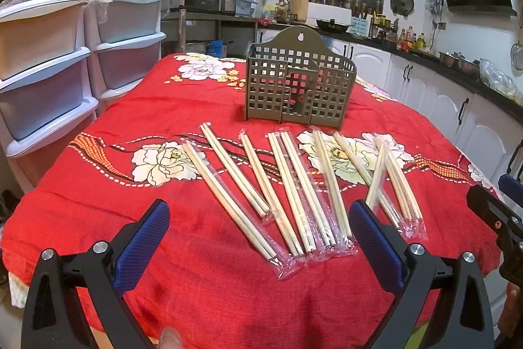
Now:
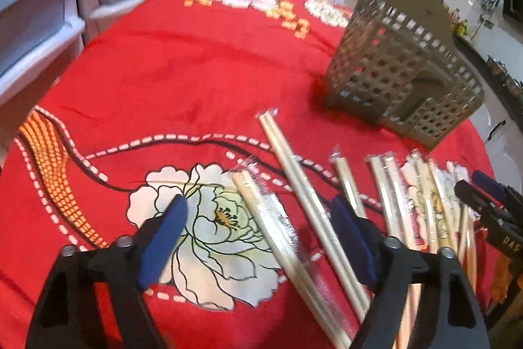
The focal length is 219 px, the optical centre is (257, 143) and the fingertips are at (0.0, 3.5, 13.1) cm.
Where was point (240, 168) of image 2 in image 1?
[186, 142]
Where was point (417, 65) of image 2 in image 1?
[285, 72]
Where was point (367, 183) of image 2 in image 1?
[265, 145]
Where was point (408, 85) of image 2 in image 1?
[286, 87]
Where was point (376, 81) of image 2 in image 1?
[265, 92]
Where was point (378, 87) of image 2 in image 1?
[269, 96]
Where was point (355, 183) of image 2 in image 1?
[253, 145]
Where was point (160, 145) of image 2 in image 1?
[150, 139]
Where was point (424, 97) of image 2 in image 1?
[306, 91]
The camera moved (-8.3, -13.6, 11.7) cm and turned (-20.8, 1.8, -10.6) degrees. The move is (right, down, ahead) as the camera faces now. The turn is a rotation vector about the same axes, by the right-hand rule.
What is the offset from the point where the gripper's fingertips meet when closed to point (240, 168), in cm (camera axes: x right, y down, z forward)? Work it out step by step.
In image 1: (186, 142)
Lens distortion: small
Corrected for the turn = (186, 142) rotated by (20.8, -1.8, 10.6) degrees = (181, 43)
Disparity in y = 43 - 168 = -125 px
Pixels from centre = 43 - 143 = -100 px
Depth = (focal length * move down - pixels from centre * move ahead) / disparity = (219 * (-13.6) - (-100) * 11.7) / (-125) = (-2978.4 - (-1170)) / (-125) = -1808.4 / (-125) = 14.5 cm
Right of the camera = (x - centre x) * depth / focal length = (240 - 257) * 14.5 / 219 = -1.1 cm
Down from the camera = (y - centre y) * depth / focal length = (168 - 143) * 14.5 / 219 = 1.7 cm
From the fingertips = (right, down, depth) - fingertips = (-1.1, 1.7, 14.5) - (0.0, 3.5, 13.1) = (-1.1, -1.8, 1.4) cm
Between the fingers? no
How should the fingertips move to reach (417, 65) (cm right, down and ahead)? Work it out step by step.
In image 1: (285, 72)
Lens distortion: too large to triangulate
Depth by eye ≈ 14.9 cm
Right of the camera ≈ 14.5 cm
Down from the camera ≈ -7.0 cm
From the fingertips = (right, down, depth) - fingertips = (14.5, -7.0, 14.9) - (0.0, 3.5, 13.1) = (14.5, -10.5, 1.8) cm
Between the fingers? no
